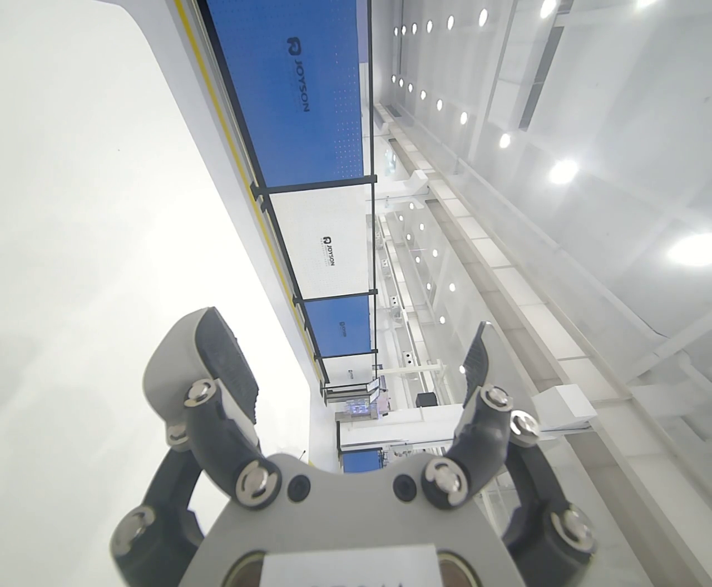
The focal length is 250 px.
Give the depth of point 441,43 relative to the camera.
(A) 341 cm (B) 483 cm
(B) 483 cm
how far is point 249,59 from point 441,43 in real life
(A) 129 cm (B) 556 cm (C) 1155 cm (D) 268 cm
(B) 556 cm
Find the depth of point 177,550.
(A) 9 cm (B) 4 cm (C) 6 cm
(C) 6 cm
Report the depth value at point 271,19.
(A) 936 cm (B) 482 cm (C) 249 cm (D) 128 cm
(D) 128 cm
